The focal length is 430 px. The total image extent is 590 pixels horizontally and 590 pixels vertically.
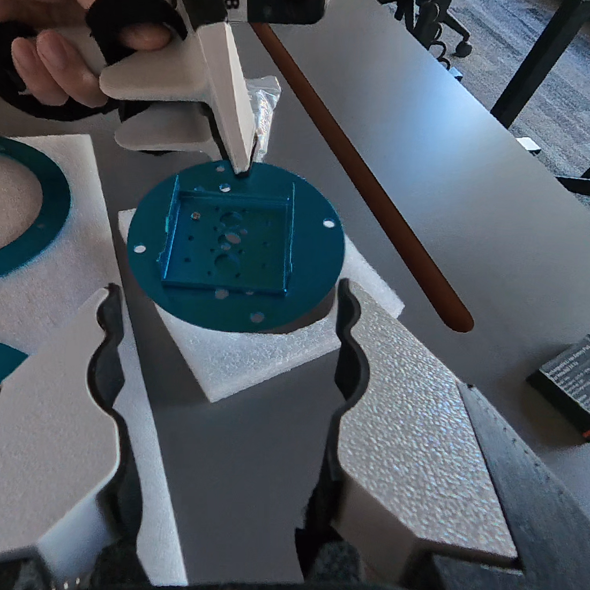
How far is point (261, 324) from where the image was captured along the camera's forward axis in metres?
0.140

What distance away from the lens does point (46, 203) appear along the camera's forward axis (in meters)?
0.228

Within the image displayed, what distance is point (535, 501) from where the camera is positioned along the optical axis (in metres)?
0.072

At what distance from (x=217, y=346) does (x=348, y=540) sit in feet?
0.428

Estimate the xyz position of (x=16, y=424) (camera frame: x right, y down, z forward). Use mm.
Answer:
(-52, 24, 73)

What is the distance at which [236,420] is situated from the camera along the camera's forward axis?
0.619 ft

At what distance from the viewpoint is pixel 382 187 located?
1.058 feet

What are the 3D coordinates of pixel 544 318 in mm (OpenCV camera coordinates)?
(145, 15, 282)

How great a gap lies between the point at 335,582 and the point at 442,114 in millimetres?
419

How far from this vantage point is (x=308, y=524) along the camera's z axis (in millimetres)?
171

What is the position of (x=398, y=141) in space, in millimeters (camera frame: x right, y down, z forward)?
(77, -120, 365)

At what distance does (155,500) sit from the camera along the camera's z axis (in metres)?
0.157

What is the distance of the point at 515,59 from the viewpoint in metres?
2.395

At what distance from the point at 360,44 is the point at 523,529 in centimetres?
48.2

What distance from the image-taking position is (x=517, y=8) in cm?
285.9

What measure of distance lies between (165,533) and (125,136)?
17.6 cm

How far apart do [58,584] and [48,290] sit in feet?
0.563
